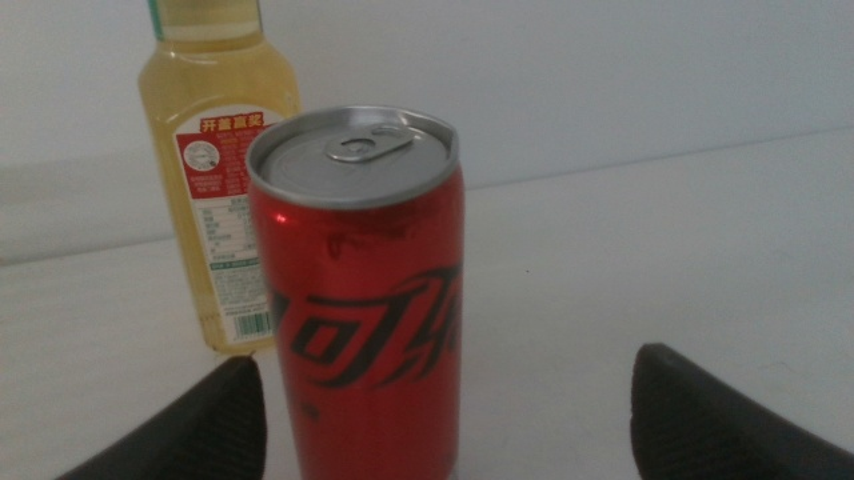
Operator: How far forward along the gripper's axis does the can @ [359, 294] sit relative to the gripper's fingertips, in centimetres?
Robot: Measured along the approach axis, the fingertips are short of the can @ [359, 294] by 3.4 centimetres.
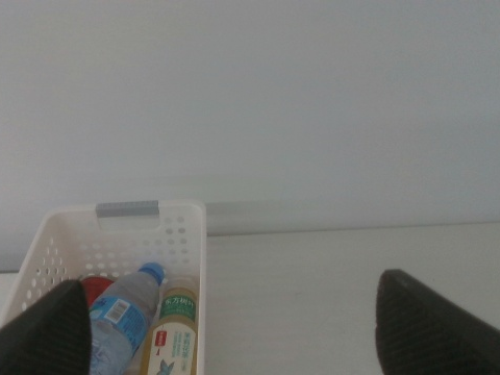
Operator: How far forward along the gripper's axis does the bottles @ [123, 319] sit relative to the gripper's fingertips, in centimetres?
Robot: Measured along the approach axis, the fingertips are short of the bottles @ [123, 319] by 28.0 centimetres.
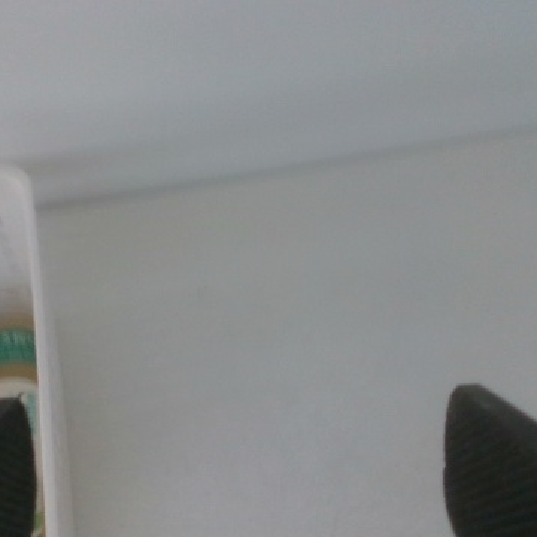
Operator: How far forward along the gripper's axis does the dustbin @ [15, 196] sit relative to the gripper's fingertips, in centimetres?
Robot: Measured along the approach axis, the fingertips are short of the dustbin @ [15, 196] by 34.1 centimetres.
